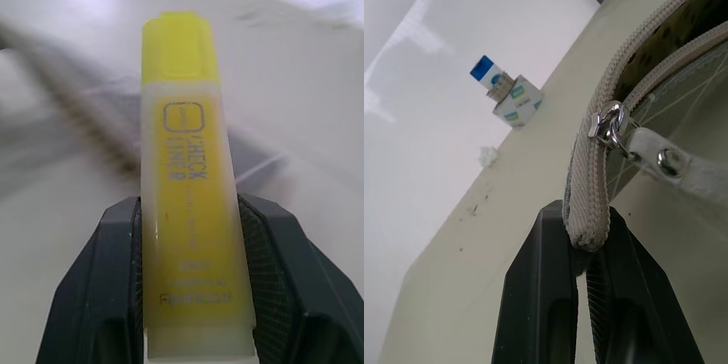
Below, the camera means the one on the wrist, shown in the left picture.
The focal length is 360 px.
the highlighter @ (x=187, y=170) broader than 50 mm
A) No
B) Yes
A) No
